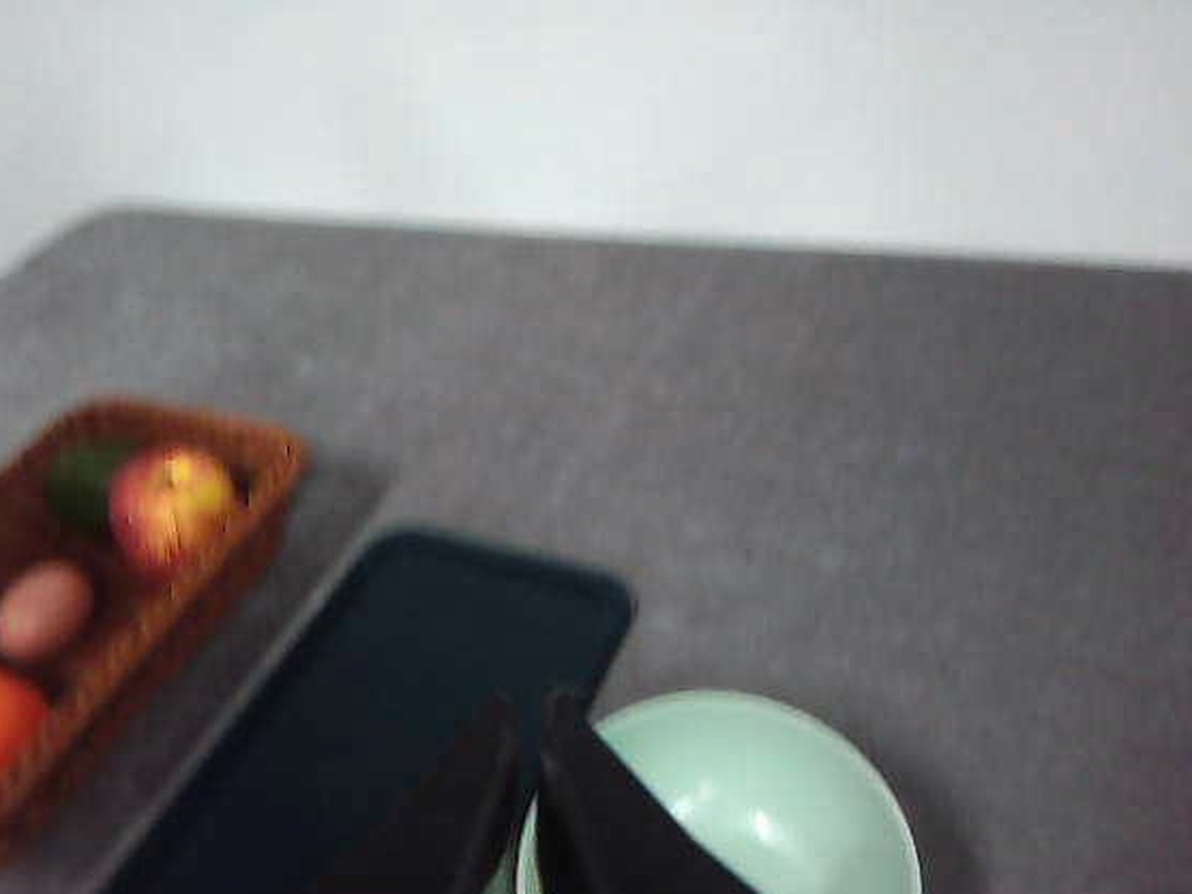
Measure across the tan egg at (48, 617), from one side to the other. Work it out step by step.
Real size ≈ 4.6 cm
Edges: (12, 581), (71, 640)
Size in pixels = sqrt((71 - 12)^2 + (640 - 581)^2) = 83 px
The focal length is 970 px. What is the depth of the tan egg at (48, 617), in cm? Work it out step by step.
Depth = focal length * real size / size in pixels = 970 * 4.6 / 83 = 53.8 cm
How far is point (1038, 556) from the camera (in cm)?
46.7
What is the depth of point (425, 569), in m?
0.540
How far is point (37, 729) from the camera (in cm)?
45.7
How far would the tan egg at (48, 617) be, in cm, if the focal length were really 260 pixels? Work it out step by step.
Depth = focal length * real size / size in pixels = 260 * 4.6 / 83 = 14.4 cm
